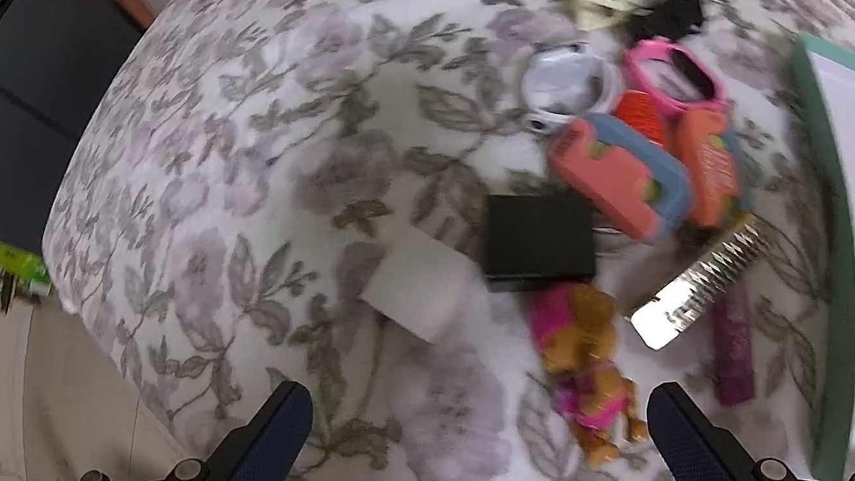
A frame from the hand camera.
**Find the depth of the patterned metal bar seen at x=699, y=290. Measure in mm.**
156 mm

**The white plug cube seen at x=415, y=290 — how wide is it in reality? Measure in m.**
0.042 m

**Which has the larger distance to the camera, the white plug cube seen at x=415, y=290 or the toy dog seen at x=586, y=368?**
The white plug cube

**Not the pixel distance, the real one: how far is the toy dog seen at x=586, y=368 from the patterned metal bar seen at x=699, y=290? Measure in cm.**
6.3 cm

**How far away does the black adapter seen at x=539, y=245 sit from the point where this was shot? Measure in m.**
0.168 m

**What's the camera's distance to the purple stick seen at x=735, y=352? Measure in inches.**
6.2 in

